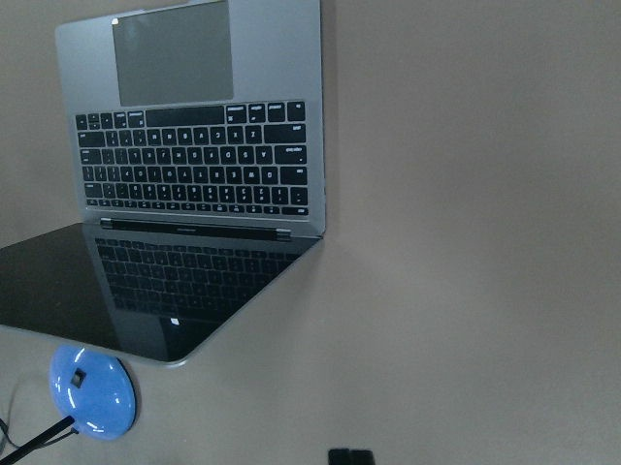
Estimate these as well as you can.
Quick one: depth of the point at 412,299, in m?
0.390 meters
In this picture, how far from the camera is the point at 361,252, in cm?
40.0 centimeters
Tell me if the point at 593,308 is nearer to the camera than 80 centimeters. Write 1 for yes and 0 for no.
1
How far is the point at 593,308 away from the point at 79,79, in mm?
528 millimeters
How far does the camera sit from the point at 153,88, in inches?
17.3 inches
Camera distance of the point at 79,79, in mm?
477 millimeters
